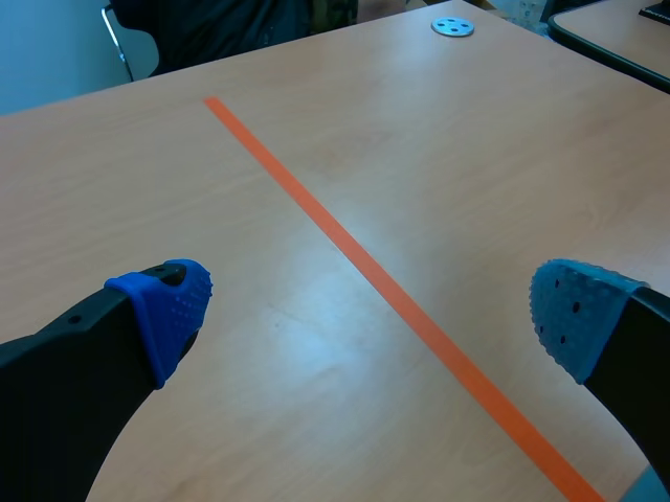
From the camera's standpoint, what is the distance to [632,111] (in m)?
0.54

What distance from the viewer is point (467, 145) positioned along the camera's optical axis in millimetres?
481

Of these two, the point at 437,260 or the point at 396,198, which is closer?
the point at 437,260

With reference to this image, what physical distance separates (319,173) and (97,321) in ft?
1.26

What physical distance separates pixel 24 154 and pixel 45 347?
1.646 ft

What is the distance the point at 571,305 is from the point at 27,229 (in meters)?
0.45

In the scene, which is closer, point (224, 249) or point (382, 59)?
point (224, 249)

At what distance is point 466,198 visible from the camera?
1.402ft

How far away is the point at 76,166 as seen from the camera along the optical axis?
0.44 meters

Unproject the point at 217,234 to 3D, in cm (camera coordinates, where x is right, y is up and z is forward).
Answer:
(-11.4, 2.3, 38.7)

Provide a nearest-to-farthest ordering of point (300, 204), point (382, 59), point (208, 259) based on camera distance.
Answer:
point (208, 259) → point (300, 204) → point (382, 59)

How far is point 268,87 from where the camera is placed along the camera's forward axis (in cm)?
54.1

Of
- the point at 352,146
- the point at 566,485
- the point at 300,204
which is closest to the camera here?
the point at 566,485

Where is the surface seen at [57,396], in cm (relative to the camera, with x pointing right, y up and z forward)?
(-4.7, -2.3, 6.8)

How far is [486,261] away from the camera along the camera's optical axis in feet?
1.24

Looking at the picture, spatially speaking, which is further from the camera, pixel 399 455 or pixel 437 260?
pixel 437 260

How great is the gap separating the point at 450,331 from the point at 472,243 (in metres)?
0.10

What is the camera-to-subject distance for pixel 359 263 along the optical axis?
0.37 meters

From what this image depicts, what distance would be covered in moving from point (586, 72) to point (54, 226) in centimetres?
70.5

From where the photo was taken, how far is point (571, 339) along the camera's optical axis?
3.76 inches

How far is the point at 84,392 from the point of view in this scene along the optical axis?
0.07 metres

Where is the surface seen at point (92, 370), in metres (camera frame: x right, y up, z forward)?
(-0.045, -0.021, 0.075)
